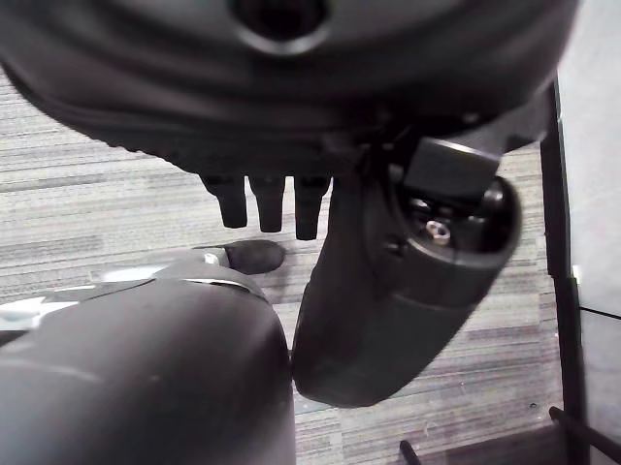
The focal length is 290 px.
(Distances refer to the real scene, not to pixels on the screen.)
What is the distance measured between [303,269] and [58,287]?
48.7cm

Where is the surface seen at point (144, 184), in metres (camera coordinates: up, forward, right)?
(0.117, 0.586, -0.338)

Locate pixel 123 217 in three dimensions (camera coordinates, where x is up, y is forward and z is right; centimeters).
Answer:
(5.0, 58.3, -37.7)

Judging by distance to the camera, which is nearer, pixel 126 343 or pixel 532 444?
pixel 126 343

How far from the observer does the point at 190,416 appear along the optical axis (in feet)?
0.202

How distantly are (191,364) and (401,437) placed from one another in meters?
0.757

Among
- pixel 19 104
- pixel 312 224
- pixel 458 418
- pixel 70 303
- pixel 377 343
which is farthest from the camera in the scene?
pixel 458 418

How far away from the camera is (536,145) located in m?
0.679

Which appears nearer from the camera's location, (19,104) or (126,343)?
(126,343)

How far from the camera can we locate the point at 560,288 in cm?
70.3

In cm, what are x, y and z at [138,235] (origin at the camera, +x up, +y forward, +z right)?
(1.3, 58.7, -35.0)

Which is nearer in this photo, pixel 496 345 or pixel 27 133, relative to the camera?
pixel 27 133

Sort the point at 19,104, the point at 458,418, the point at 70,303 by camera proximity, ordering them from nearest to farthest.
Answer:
the point at 70,303, the point at 19,104, the point at 458,418

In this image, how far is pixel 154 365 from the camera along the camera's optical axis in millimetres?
69

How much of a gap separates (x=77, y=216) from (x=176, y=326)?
652mm

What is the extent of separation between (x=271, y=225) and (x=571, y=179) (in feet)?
2.607

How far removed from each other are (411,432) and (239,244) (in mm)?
578

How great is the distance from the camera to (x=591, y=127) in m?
0.601

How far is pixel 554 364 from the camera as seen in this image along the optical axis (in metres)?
0.706

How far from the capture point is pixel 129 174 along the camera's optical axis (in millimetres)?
583

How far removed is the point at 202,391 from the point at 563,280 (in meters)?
0.894

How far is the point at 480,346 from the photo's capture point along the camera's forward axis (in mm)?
680

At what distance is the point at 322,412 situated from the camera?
2.092 ft
